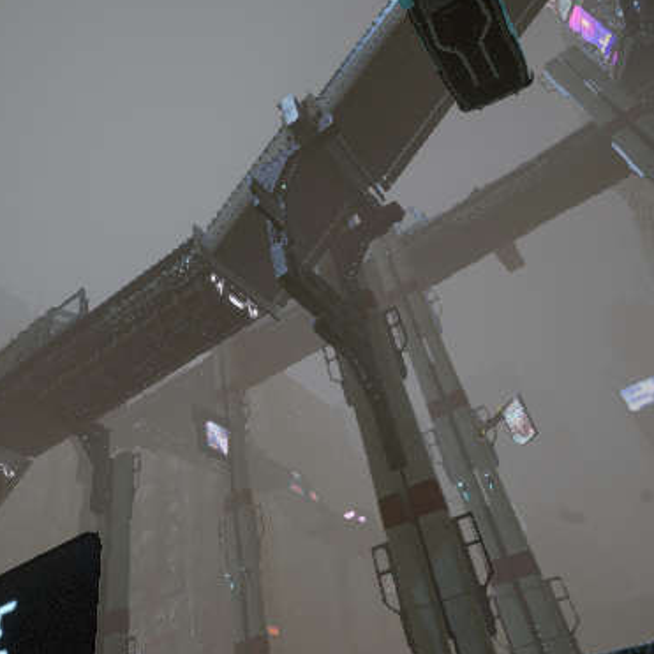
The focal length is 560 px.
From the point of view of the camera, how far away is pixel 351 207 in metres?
25.3

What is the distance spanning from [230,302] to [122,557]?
13.5 m

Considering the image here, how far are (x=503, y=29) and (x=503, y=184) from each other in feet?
95.7

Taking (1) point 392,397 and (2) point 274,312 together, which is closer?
(1) point 392,397

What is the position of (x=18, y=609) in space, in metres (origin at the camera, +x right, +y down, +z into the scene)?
(-4.89, 4.47, 8.23)

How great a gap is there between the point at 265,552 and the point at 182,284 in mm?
59947

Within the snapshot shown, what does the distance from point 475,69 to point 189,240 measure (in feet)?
44.6

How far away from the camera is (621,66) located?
35684 millimetres

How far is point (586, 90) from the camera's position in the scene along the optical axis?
3818 cm

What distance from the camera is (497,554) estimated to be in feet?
89.2

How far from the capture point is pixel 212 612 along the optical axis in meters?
60.2

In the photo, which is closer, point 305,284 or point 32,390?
point 305,284

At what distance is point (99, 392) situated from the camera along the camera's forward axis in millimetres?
26027

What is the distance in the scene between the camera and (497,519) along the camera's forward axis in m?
28.0

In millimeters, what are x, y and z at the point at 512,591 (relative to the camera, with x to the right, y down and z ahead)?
(8117, 11931, 26124)

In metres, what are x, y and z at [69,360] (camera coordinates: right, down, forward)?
(-12.52, 1.64, 25.89)

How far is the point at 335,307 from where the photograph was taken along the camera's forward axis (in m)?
21.4

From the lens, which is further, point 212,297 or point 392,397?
point 212,297

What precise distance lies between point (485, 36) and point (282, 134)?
13464mm

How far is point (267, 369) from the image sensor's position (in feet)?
161

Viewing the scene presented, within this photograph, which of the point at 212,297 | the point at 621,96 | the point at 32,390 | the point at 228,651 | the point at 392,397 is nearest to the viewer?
the point at 392,397

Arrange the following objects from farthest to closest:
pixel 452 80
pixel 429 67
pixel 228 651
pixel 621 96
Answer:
pixel 228 651, pixel 621 96, pixel 429 67, pixel 452 80

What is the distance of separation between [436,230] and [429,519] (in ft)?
87.9
